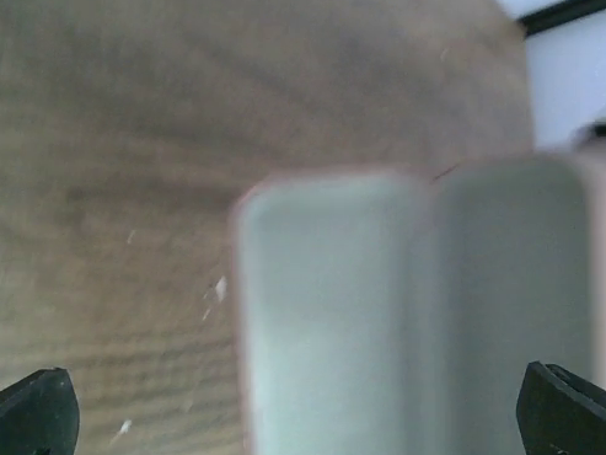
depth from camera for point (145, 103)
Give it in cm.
24.9 cm
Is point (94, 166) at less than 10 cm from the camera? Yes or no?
no
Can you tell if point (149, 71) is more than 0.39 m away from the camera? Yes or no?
no
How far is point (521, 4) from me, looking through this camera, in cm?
78.7 cm
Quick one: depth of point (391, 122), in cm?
43.5 cm
